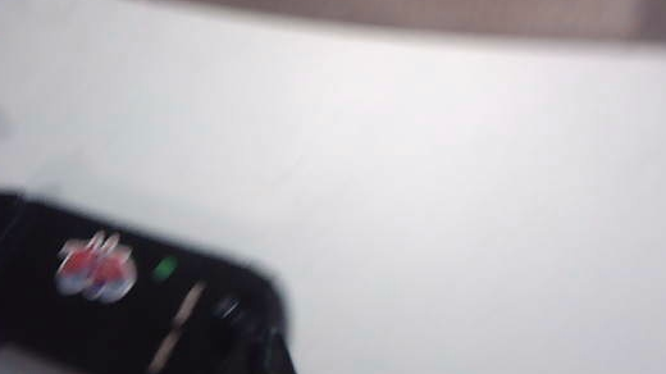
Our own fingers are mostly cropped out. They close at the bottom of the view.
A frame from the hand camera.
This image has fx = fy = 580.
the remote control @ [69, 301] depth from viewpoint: 30.9 centimetres
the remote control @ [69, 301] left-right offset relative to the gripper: left 12.6 centimetres
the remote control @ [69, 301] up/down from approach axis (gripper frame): down 15.6 centimetres
